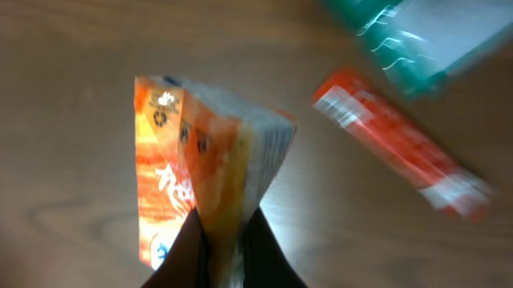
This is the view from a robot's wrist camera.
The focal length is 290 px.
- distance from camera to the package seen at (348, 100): 248mm
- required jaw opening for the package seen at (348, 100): 37mm
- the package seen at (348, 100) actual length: 173mm
